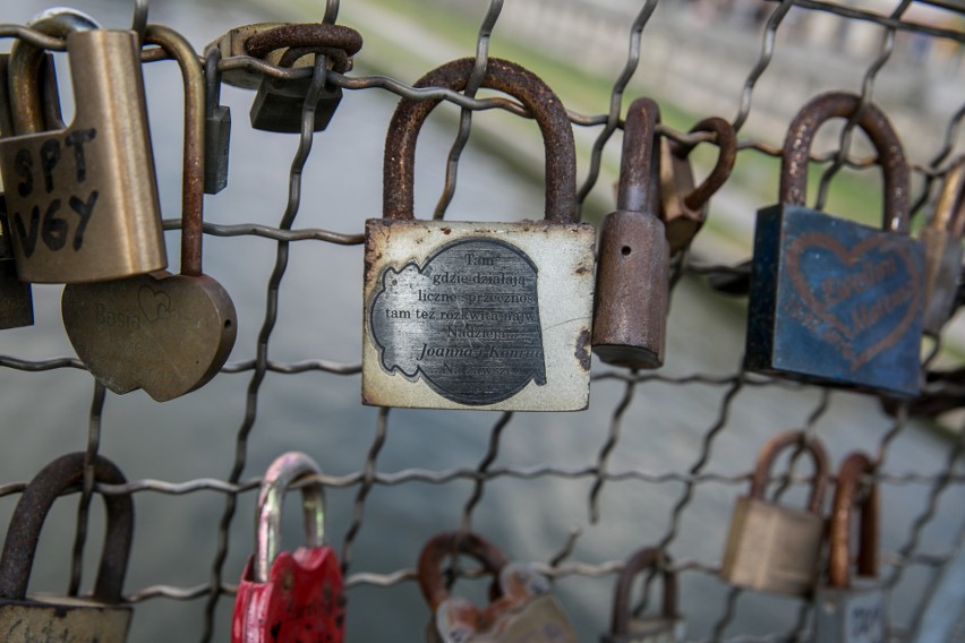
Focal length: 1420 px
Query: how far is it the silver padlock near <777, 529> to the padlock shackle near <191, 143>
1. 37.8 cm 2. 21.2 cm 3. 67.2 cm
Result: 2
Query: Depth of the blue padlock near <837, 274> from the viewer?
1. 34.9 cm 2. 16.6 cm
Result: 1
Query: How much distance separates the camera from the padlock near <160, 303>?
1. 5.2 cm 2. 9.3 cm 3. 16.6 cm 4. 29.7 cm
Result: 4
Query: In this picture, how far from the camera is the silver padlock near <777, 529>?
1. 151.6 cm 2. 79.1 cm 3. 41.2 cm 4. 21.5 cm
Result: 3
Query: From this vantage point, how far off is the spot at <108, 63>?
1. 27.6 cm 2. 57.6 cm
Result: 1
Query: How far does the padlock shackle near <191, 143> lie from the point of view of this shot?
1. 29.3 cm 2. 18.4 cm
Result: 1
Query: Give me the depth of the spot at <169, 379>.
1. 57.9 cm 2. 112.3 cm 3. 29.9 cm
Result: 3
